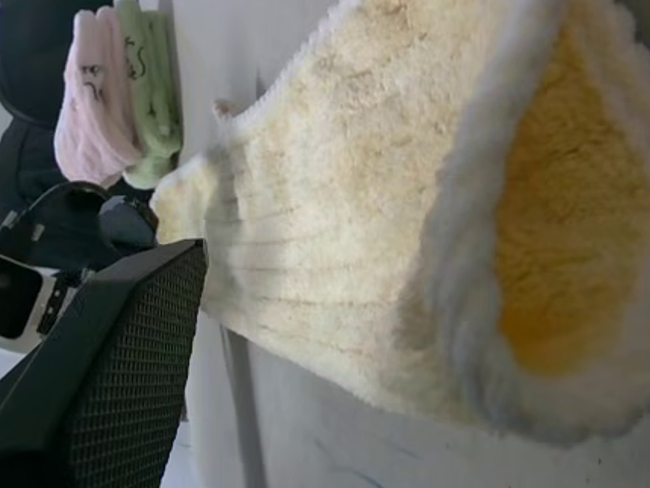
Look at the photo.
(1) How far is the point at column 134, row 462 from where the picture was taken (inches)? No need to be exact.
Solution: Depth: 3in.
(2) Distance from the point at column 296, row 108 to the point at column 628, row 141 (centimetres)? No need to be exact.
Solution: Just about 10cm.
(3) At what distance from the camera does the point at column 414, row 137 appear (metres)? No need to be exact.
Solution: 0.11m.
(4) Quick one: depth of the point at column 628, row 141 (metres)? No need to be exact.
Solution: Roughly 0.07m from the viewpoint.
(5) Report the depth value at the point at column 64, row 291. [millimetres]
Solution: Estimated at 323mm.
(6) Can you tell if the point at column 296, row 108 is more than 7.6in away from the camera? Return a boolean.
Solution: false
